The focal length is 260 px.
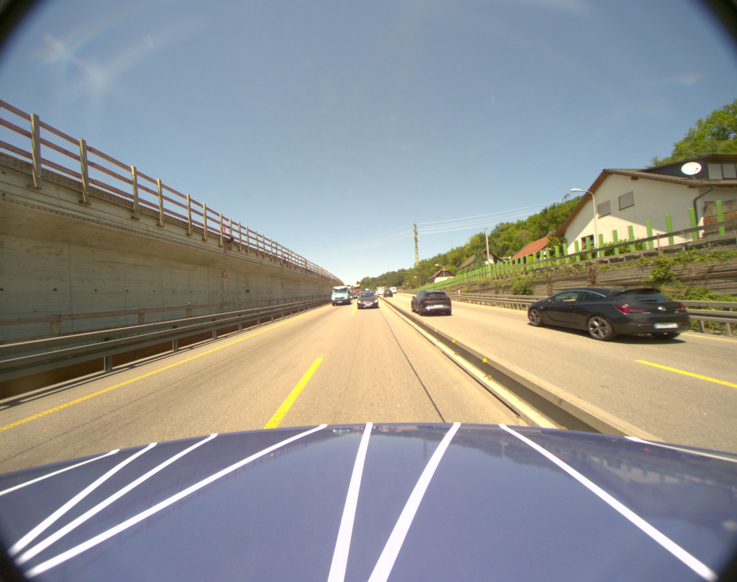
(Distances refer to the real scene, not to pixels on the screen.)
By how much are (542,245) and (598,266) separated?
138 feet

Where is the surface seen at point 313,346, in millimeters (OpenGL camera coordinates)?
(-1821, -1679, -8285)

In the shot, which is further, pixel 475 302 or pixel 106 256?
pixel 475 302

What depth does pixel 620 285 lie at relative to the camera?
36.2 ft

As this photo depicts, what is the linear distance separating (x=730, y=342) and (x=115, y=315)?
16.6 m

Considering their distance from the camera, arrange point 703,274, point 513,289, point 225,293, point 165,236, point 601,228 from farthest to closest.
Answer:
point 601,228, point 513,289, point 225,293, point 165,236, point 703,274

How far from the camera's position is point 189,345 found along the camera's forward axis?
30.7 feet

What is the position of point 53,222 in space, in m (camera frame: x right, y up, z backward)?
(-8.42, 1.89, -6.89)

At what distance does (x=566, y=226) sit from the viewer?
96.6 ft

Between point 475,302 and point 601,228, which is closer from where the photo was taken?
point 475,302

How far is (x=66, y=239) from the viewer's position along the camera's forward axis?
764 cm

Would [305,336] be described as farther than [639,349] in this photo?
Yes

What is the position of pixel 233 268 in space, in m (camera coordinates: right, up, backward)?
(-9.00, 1.64, -17.11)

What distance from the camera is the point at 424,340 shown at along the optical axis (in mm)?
8304

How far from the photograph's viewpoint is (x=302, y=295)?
35507mm

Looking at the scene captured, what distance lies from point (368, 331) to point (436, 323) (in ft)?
12.0

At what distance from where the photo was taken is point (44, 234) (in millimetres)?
7106

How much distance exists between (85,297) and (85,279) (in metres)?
0.59

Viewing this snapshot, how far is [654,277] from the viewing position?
31.5 feet

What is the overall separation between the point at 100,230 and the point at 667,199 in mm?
34535

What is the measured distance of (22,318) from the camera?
6.93 metres

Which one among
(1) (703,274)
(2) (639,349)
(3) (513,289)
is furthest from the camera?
(3) (513,289)

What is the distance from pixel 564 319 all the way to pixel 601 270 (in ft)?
20.6
